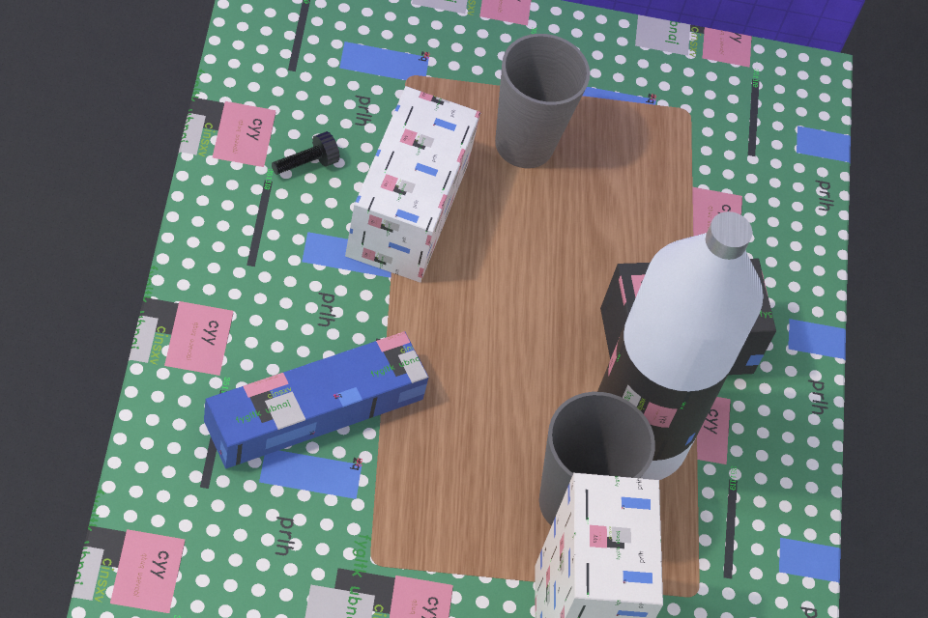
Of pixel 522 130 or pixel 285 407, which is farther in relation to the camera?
pixel 522 130

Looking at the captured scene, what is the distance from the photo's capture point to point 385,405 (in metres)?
1.679

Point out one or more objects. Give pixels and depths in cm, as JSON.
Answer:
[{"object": "bottle", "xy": [685, 335], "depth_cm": 149.8}, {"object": "box", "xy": [602, 551], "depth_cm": 147.2}]

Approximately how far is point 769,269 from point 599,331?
0.173m

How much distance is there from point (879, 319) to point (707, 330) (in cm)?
118.6

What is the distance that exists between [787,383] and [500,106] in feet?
1.125

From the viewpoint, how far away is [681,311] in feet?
4.890

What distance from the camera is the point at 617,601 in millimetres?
1455

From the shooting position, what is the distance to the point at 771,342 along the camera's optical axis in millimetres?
1784

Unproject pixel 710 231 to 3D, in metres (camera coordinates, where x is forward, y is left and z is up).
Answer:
(1.451, -0.173, 0.054)

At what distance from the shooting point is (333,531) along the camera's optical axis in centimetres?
163.2

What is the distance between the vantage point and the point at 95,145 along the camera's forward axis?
2.592 meters

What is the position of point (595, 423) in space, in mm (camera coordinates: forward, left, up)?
(1630, -104, -90)

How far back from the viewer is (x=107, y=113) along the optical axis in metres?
2.620

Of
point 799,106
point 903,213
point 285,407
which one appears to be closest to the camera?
point 285,407

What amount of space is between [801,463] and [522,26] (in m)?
0.495

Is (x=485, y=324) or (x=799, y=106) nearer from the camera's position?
(x=485, y=324)

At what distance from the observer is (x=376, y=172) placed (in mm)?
1718
